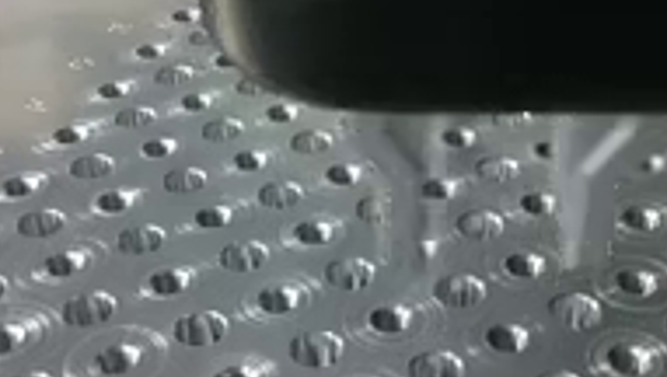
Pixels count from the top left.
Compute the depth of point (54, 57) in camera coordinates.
~26.1 cm.

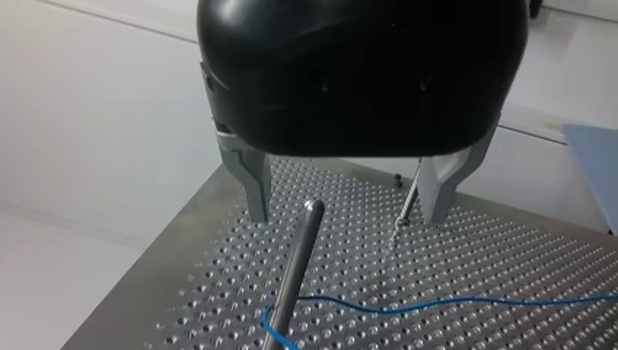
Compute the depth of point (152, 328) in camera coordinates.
~32.5 cm.

